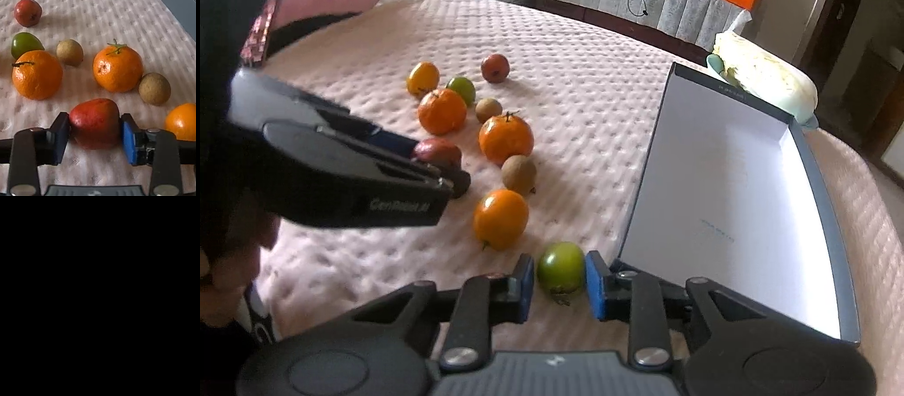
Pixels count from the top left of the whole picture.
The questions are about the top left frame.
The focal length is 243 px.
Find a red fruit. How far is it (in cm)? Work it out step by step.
Position in the image: (94, 122)
Edges: (94, 99), (95, 149)
Size in pixels = √((95 - 94)² + (149 - 99)²) = 50 px
True size ≈ 3.1 cm
Depth = focal length × true size / size in pixels = 243 × 3.1 / 50 = 15.1 cm
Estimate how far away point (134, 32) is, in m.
0.261
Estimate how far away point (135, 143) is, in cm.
10.5
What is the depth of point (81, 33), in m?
0.258
